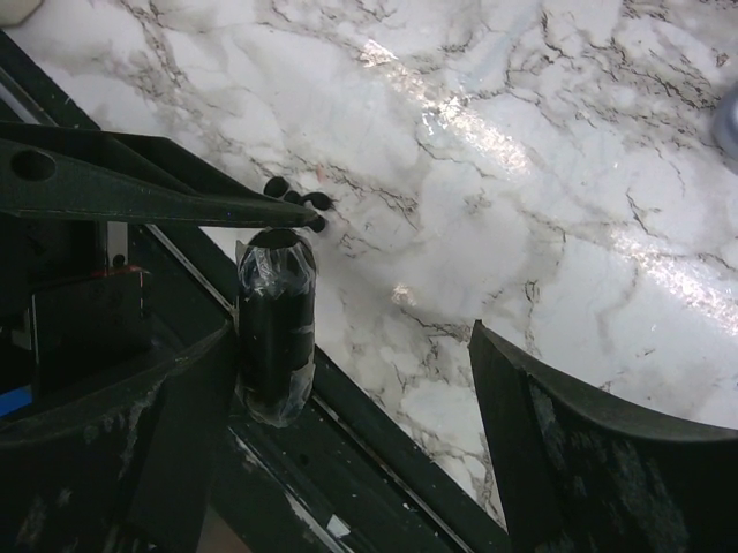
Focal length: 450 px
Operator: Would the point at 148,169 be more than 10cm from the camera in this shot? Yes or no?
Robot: yes
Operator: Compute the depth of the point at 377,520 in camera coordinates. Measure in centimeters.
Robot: 30.9cm
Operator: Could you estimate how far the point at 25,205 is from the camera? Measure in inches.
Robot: 4.7in
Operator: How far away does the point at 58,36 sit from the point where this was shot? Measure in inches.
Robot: 14.6in
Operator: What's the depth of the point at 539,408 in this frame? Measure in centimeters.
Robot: 8.9cm
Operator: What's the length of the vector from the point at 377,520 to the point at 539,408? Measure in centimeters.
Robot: 26.3cm
